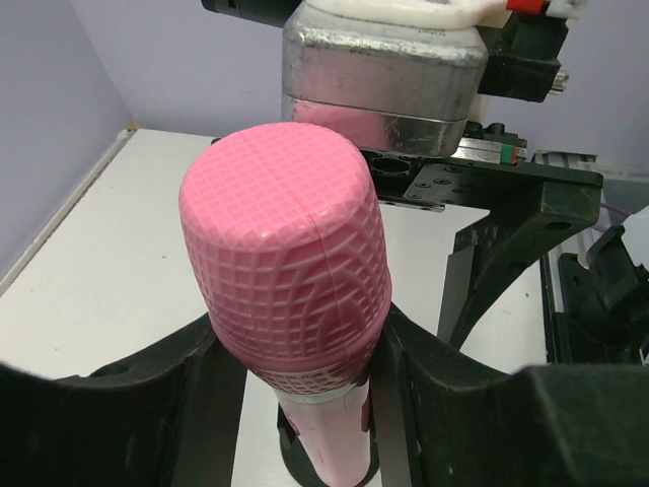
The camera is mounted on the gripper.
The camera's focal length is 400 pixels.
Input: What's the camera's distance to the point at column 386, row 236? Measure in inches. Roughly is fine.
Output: 22
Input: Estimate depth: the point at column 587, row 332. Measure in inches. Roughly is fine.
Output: 18
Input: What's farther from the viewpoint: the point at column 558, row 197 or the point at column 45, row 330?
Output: point at column 45, row 330
